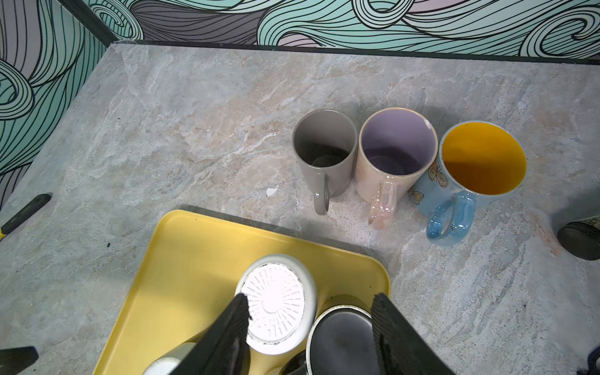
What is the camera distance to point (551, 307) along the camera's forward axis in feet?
0.868

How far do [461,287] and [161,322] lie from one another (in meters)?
0.431

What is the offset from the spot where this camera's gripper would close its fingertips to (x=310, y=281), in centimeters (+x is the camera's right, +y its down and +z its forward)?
(0.3, 4.9, 13.7)

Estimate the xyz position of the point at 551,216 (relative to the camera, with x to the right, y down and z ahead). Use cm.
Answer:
(34.4, 4.2, 29.8)

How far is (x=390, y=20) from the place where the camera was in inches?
16.44

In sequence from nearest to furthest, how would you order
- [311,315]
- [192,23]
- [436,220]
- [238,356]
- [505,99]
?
1. [238,356]
2. [311,315]
3. [436,220]
4. [505,99]
5. [192,23]

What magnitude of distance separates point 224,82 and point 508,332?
61.7 cm

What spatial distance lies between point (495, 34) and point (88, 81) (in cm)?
91.3

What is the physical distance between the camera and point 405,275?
0.297m

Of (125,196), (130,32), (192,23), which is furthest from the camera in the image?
(130,32)

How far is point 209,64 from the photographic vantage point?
19.49 inches

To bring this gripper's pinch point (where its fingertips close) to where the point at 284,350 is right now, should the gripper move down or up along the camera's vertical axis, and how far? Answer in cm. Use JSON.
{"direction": "down", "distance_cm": 10.5}

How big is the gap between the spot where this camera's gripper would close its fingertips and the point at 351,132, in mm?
212

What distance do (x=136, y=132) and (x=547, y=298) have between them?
740 mm

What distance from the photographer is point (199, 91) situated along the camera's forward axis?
1.546 ft

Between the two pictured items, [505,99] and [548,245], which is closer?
[548,245]

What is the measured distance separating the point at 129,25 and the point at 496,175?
2.793 ft

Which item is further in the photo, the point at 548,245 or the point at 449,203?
the point at 548,245

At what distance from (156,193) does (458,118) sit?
56.1 centimetres

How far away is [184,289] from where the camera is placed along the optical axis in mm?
327

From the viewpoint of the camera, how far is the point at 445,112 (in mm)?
376

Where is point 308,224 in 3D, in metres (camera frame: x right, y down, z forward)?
(0.001, 0.060, 0.339)

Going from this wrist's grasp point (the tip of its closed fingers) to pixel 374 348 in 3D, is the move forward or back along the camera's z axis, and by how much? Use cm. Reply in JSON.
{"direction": "forward", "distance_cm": 9.8}

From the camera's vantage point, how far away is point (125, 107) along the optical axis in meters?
0.484

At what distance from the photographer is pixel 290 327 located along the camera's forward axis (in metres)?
0.214

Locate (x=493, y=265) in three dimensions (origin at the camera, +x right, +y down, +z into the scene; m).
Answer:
(0.252, 0.103, 0.288)

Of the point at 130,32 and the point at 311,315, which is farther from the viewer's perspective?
the point at 130,32
